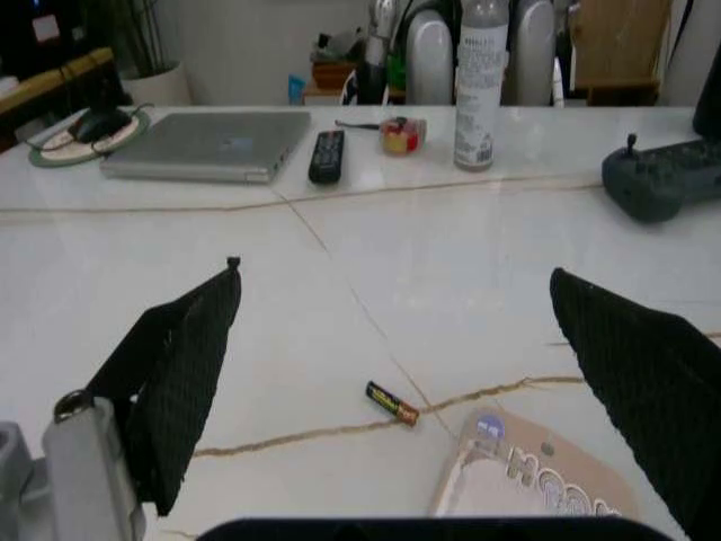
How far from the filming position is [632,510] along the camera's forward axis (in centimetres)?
21.9

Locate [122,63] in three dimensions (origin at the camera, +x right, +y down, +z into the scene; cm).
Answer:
(-137.7, -91.5, 216.4)

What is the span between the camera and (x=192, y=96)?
8.410 feet

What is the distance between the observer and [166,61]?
2.468m

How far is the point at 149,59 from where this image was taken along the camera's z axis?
2.360m

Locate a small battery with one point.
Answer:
(391,404)

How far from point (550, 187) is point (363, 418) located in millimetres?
344

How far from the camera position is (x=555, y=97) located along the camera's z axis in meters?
0.795

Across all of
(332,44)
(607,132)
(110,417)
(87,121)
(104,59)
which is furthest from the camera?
(332,44)

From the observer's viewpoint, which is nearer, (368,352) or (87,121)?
(368,352)

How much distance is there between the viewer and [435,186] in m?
0.486

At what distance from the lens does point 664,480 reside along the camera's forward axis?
7.9cm

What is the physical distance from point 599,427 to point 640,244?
20.1 centimetres

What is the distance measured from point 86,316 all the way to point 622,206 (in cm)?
59.4

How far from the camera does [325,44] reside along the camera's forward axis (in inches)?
81.05

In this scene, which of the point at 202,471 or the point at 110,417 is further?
the point at 202,471

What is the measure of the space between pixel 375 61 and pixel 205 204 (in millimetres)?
448

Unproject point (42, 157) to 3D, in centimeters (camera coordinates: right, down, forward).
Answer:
(-58.9, -15.8, 68.8)
